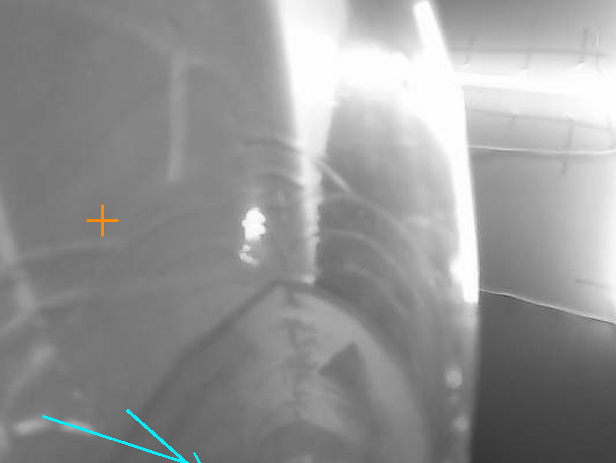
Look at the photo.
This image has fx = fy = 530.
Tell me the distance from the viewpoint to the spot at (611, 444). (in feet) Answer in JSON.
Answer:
{"answer_ft": 4.9}
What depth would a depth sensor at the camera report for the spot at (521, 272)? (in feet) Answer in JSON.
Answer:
{"answer_ft": 5.1}
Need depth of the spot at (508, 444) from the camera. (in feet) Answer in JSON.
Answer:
{"answer_ft": 5.2}
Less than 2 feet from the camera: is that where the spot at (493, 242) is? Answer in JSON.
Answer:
{"answer": false}
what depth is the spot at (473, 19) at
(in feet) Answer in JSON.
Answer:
{"answer_ft": 4.9}
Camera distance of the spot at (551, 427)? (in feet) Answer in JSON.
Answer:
{"answer_ft": 5.1}
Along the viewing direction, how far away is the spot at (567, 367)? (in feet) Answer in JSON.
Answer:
{"answer_ft": 5.0}
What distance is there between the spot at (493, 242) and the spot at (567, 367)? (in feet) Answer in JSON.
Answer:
{"answer_ft": 1.4}
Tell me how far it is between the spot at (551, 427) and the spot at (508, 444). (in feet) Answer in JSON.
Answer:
{"answer_ft": 0.4}
